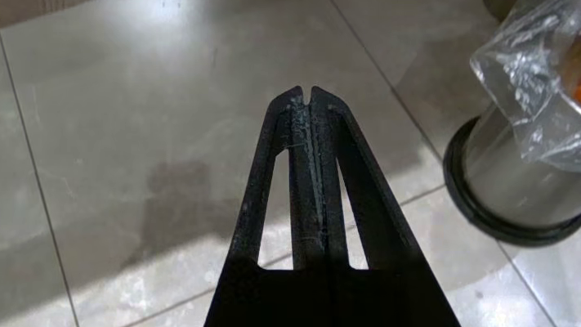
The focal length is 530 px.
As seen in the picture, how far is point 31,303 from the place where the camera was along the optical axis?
750 mm

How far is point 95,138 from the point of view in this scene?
0.880 meters

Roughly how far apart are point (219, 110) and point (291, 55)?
17.9cm

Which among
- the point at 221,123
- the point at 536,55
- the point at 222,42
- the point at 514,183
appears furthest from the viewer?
the point at 222,42

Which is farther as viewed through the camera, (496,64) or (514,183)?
(514,183)

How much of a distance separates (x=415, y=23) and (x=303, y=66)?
0.819ft

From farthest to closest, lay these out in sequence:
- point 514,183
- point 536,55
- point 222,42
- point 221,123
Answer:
1. point 222,42
2. point 221,123
3. point 514,183
4. point 536,55

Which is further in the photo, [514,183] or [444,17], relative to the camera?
[444,17]

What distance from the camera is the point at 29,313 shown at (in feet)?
2.440

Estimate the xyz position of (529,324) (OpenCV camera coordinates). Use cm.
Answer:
(33.8, 22.7, 78.9)

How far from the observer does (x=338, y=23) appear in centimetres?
103.7

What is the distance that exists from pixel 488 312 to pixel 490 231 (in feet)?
0.402

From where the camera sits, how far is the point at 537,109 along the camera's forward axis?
59.1cm

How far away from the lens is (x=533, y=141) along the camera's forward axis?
595 millimetres

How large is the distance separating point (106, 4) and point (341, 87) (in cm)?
49.8

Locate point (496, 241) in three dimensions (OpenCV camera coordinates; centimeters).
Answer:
(31.4, 11.9, 84.5)

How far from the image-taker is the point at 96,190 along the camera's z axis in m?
0.835

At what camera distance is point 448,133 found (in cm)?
93.0

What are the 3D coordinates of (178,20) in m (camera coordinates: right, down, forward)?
(-0.219, -0.277, 1.015)

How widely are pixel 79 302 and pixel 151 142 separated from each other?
0.274m

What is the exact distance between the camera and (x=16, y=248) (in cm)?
78.3

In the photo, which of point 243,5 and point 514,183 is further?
point 243,5

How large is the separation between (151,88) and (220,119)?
0.140 meters
